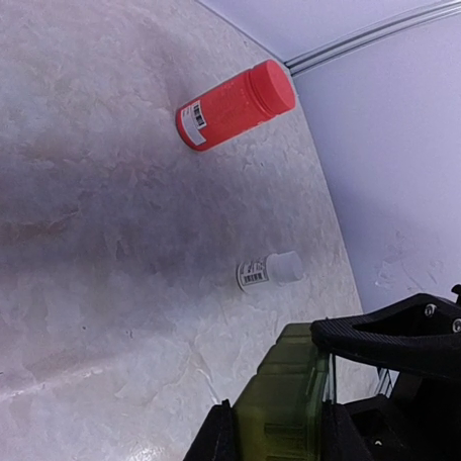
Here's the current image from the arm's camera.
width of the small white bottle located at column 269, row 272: 2.9 centimeters
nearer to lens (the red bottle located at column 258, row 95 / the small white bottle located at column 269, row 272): the red bottle
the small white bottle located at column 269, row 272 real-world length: 6.5 centimeters
